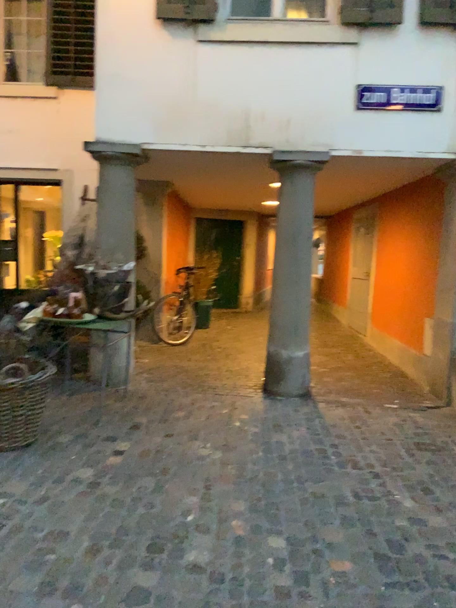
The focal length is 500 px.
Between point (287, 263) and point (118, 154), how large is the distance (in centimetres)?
187

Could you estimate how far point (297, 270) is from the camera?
464cm

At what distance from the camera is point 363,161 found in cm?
464

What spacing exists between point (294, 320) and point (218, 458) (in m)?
1.84

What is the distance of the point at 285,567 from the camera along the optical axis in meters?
2.14

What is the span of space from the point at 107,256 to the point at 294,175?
1887mm

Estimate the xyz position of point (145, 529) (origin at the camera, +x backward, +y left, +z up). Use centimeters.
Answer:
(-237, 39, -109)

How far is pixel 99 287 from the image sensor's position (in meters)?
3.82

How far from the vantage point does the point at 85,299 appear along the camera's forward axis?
384 centimetres

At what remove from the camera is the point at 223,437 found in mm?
3596

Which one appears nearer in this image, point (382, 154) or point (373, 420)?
point (373, 420)

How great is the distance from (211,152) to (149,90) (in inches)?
30.6

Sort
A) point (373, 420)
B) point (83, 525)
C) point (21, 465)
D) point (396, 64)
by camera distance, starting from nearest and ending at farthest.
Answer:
point (83, 525), point (21, 465), point (373, 420), point (396, 64)

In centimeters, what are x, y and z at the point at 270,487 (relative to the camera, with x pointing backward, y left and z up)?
(-288, -25, -109)

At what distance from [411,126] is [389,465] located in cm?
292

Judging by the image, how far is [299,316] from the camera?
4.77 meters

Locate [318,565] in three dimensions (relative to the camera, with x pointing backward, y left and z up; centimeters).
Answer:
(-218, -39, -116)

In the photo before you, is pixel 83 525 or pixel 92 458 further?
pixel 92 458

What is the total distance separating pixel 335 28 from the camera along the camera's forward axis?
4.39 meters

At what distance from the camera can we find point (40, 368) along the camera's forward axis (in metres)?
3.19

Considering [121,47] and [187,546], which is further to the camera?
[121,47]

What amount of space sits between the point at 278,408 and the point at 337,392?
2.89ft

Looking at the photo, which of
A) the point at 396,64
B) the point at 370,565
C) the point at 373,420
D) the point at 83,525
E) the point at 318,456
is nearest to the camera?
the point at 370,565
